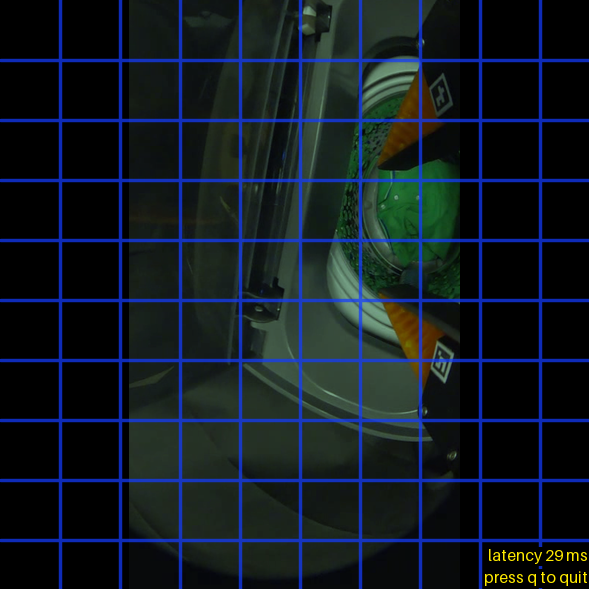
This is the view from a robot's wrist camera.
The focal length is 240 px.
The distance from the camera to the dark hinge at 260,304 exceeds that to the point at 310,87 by 8cm.
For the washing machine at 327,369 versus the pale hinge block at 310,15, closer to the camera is the pale hinge block.
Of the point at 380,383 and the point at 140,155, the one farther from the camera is the point at 380,383.
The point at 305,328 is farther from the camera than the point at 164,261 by 10cm.
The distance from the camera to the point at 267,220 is 18cm.
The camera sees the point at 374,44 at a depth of 11cm.
